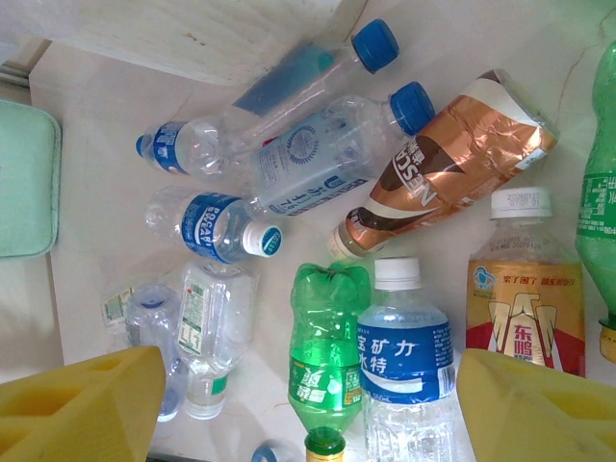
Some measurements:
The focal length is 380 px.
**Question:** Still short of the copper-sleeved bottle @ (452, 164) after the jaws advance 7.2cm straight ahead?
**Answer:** Yes

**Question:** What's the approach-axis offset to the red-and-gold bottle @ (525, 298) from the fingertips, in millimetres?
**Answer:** 89mm or so.

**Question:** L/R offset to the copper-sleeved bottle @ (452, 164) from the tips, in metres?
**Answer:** Around 0.079m right.

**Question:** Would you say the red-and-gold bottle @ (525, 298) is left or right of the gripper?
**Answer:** Right, that's it.

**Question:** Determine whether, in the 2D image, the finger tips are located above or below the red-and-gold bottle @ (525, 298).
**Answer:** The finger tips appear below the red-and-gold bottle @ (525, 298) in the 2D image.

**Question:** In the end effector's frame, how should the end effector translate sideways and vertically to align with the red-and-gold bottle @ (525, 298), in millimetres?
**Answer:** Move the gripper 110mm right and 46mm down.

